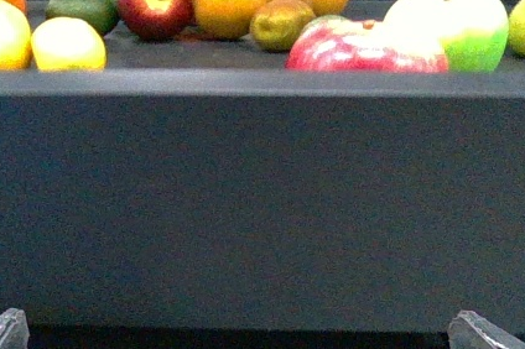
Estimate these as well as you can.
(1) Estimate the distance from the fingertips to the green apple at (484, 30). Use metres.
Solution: ~0.394 metres
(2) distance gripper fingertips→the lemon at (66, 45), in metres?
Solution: ~0.388 metres
